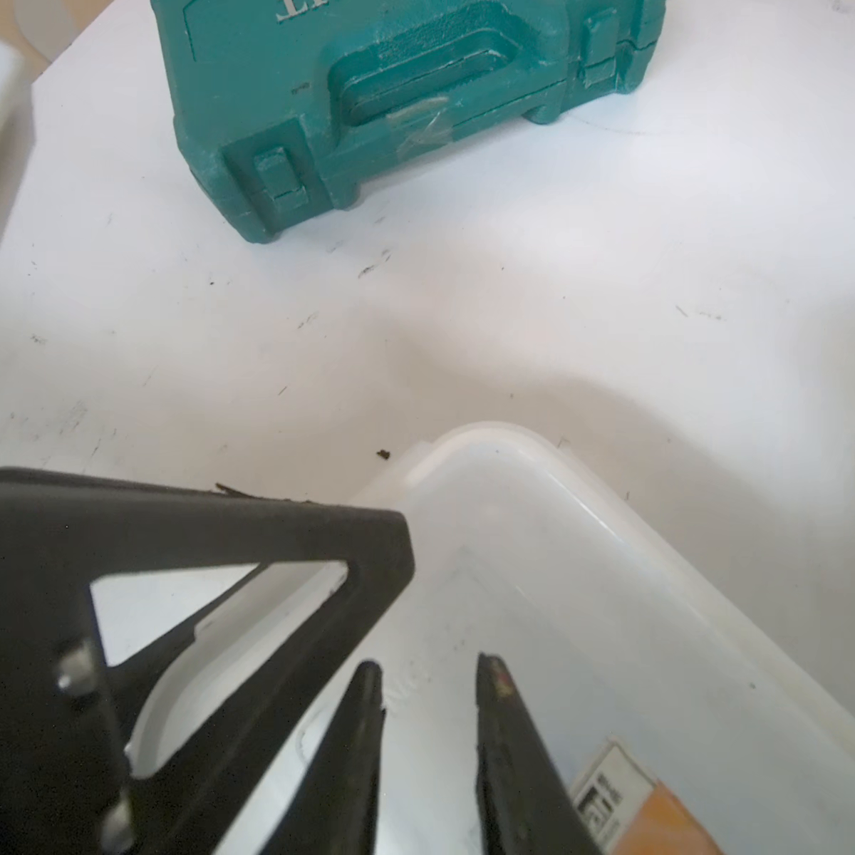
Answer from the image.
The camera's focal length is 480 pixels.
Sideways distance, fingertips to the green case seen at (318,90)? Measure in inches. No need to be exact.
2 in to the left.
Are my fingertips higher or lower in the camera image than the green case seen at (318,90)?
Lower.
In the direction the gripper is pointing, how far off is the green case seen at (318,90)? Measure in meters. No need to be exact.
0.20 m.
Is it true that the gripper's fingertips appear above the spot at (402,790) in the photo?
Yes.
